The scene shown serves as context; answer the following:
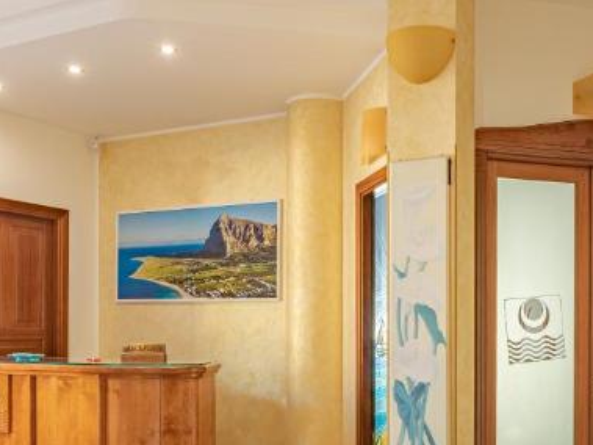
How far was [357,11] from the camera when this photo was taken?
4.34 metres

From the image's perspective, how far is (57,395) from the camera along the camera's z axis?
406cm

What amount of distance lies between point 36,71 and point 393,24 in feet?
8.34

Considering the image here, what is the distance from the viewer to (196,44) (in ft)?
14.9

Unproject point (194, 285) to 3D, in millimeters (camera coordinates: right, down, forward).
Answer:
(-758, 509, 6000)

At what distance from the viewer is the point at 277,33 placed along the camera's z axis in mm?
4378

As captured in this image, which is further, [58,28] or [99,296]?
[99,296]

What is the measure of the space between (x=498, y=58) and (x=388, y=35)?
2.02 feet

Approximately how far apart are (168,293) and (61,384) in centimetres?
208

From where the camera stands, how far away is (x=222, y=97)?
18.2 ft

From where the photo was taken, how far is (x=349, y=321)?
16.7 ft

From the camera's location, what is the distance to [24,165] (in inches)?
239

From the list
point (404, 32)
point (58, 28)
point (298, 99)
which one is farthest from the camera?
point (298, 99)

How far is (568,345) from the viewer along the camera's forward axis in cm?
368

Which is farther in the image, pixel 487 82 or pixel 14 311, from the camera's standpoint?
pixel 14 311

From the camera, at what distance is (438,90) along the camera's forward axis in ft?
11.2

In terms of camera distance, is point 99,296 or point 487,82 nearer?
point 487,82

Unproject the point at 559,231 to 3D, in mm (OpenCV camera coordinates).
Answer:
(1317, 47, 3752)

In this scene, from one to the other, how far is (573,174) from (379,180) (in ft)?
3.92

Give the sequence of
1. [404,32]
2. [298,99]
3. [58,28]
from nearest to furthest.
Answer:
[404,32] < [58,28] < [298,99]

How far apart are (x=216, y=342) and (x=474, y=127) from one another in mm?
3019

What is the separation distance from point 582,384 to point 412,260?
3.82ft

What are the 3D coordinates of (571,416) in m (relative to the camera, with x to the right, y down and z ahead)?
(1.38, 0.97, 3.64)
